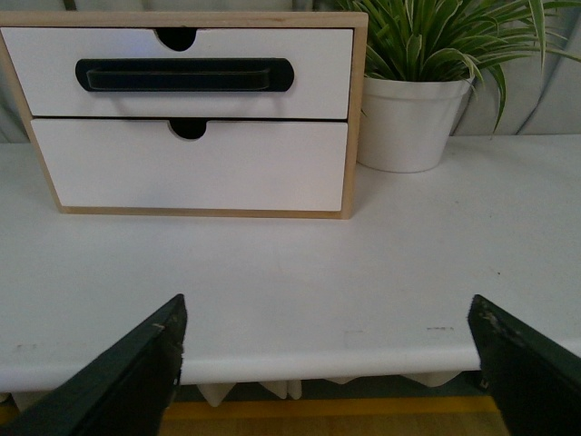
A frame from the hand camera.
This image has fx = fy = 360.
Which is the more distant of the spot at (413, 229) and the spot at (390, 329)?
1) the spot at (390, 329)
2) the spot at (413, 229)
2
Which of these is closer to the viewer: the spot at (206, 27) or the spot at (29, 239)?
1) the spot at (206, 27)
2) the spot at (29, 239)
1
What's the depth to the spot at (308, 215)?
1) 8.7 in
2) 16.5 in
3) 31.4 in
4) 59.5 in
2
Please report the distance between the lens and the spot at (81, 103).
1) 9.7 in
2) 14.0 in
2
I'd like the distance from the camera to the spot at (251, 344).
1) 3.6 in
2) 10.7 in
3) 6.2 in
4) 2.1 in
2
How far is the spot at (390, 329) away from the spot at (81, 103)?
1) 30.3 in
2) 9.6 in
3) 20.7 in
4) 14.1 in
4
